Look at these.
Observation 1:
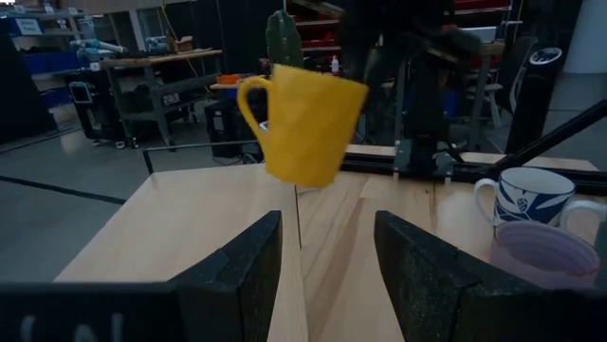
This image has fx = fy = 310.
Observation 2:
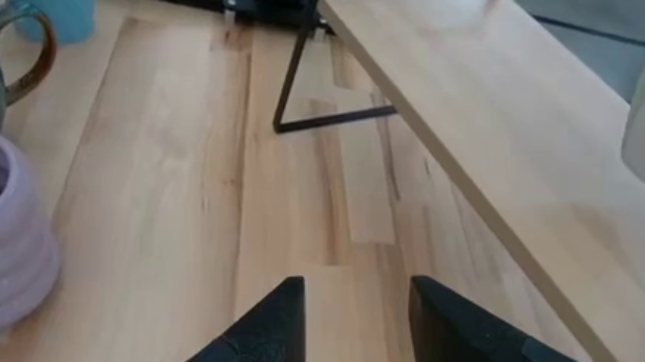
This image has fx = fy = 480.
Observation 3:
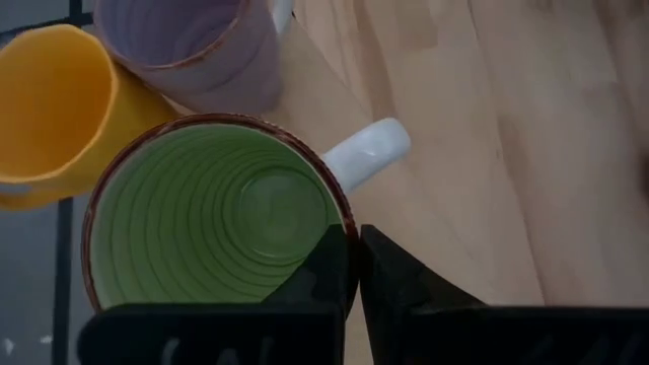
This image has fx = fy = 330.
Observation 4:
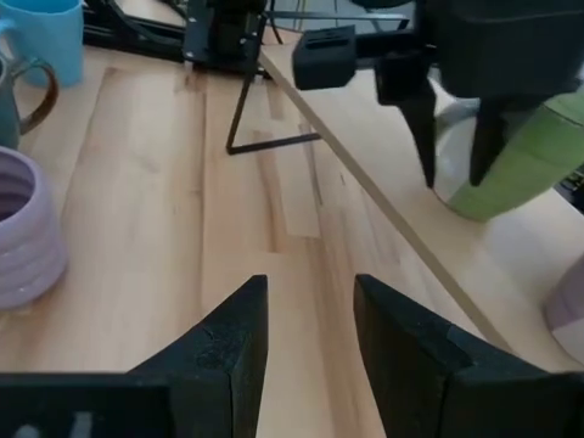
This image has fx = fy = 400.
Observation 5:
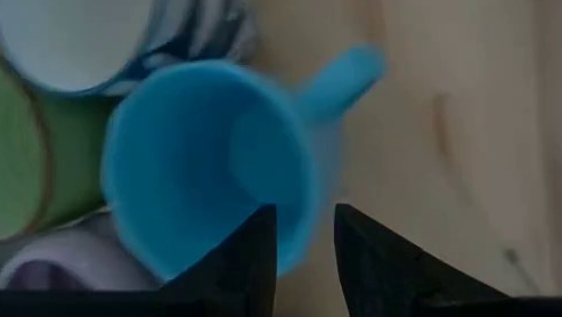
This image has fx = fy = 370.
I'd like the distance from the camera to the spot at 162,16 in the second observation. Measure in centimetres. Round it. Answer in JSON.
{"answer_cm": 54}
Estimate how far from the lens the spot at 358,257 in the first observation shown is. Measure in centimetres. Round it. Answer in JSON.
{"answer_cm": 46}
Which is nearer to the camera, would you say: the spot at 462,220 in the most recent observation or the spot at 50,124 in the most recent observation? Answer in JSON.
{"answer": "spot at 50,124 in the most recent observation"}
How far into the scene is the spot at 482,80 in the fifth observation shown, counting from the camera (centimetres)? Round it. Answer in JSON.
{"answer_cm": 31}
